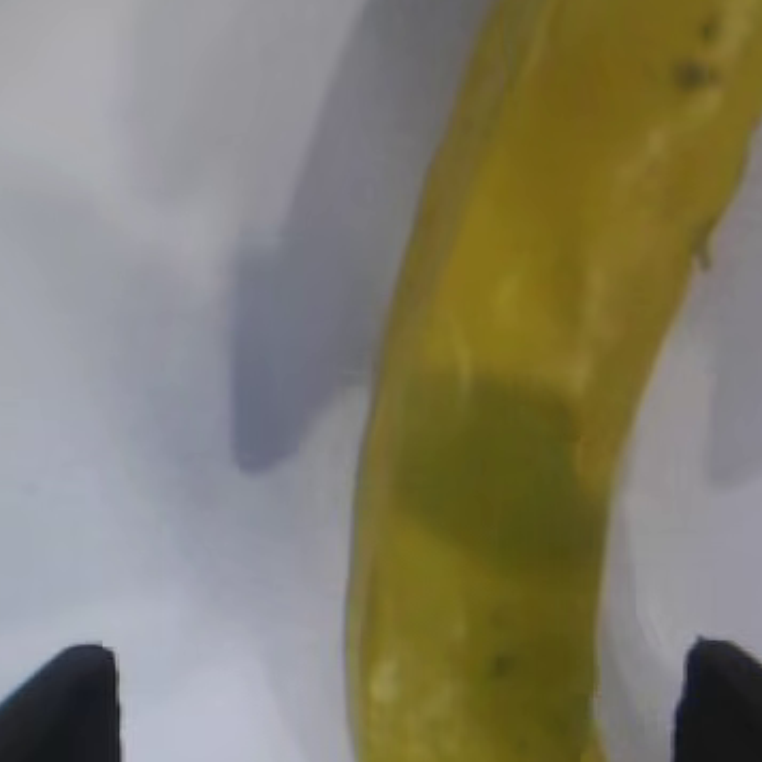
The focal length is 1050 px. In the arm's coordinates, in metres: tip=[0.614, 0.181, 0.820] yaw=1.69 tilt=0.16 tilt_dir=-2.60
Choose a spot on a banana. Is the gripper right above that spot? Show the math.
Banana: at (620, 90)
Where the gripper would land: (399, 698)
Offset right in the image ≈ 0.022 m
Offset up in the image ≈ 0.069 m
Image right, in the arm's axes = (cos(yaw), sin(yaw)) = (cos(1.69), sin(1.69)) = (-0.119, 0.993)
Image up, in the arm's axes = (-sin(yaw), cos(yaw)) = (-0.993, -0.119)
Move = offset right · image right + offset up · image up = 0.022 · (-0.119, 0.993) + 0.069 · (-0.993, -0.119) = (-0.071, 0.014) m
New position = tip + move = (0.614, 0.181) + (-0.071, 0.014) = (0.543, 0.195) m
Distance to move = √((-0.071)² + 0.014²) = 0.072 m
Lined up (within 0.02 m)? 0.072 ≥ 0.02, so no
